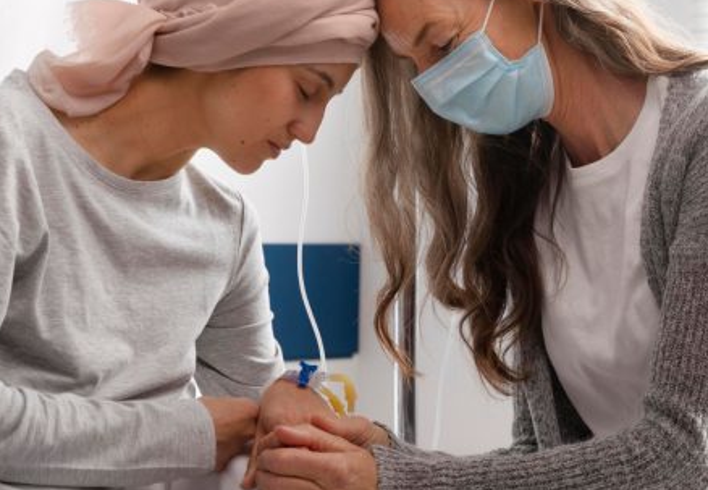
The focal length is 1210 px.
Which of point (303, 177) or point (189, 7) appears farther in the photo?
point (303, 177)

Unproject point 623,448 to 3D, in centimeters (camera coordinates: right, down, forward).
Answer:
(28, 21, 125)

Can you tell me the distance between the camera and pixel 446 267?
1660 mm

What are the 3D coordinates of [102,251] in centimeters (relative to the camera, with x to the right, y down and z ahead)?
(-28, 1, 136)

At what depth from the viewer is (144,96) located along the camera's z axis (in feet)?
4.57

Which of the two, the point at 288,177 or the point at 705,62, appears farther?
the point at 288,177

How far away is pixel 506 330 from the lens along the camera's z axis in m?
1.58

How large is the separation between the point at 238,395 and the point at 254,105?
43 centimetres

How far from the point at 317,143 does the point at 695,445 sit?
1.66 meters

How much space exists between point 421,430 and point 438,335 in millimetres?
218

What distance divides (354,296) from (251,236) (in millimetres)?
1258

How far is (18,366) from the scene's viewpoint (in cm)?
129

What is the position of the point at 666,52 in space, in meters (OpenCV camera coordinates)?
(0.37, -0.23, 1.43)

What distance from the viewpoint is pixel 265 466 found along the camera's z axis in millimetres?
1309

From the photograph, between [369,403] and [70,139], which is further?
[369,403]

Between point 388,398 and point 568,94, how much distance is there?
1.44m

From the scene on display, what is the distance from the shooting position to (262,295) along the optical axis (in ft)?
5.32

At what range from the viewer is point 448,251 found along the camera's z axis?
1.66 metres

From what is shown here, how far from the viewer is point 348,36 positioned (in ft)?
4.52

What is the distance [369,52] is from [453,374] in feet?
4.22

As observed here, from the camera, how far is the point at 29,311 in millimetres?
1271
